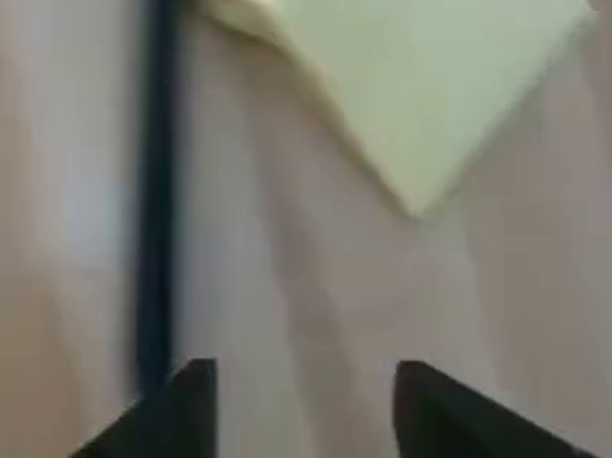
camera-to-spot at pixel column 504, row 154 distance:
18 cm
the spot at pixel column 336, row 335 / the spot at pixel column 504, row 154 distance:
6 cm
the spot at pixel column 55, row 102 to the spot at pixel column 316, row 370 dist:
8 cm
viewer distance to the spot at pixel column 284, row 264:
16 cm
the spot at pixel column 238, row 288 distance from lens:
15 cm
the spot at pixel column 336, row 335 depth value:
16 cm
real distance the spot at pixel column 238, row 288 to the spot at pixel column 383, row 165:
4 cm
